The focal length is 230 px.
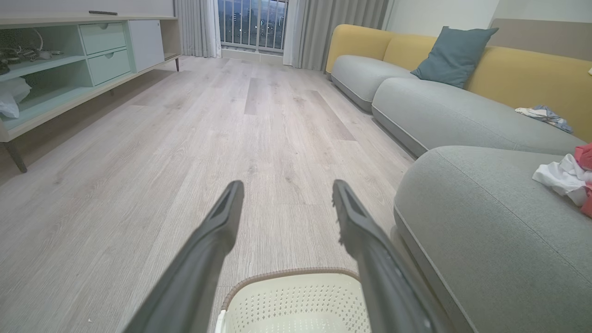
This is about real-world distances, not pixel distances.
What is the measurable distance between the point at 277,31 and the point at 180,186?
342.9cm

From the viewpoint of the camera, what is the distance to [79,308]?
0.468 meters

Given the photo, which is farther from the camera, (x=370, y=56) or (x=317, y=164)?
(x=370, y=56)

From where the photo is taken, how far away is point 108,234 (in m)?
0.637

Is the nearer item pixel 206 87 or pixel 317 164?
pixel 317 164

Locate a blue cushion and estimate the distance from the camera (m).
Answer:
(450, 56), 1.629 m

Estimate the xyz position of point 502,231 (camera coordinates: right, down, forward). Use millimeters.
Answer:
(381, 132, 396)

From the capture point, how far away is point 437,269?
0.523 m

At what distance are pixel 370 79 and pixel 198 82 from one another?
5.021 ft

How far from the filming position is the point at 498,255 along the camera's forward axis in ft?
1.281

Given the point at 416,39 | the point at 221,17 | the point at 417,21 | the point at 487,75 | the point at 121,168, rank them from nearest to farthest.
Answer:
1. the point at 121,168
2. the point at 487,75
3. the point at 416,39
4. the point at 417,21
5. the point at 221,17

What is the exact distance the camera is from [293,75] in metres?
2.981

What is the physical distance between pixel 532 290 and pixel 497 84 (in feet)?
5.172

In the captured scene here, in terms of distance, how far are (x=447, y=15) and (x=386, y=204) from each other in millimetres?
2445

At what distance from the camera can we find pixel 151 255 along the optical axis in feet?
1.973

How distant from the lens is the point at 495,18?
1.708m

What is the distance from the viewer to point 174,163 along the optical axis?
969 mm

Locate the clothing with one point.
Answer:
(567,175)

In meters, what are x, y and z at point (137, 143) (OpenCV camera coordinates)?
(-0.745, -0.074, 1.068)
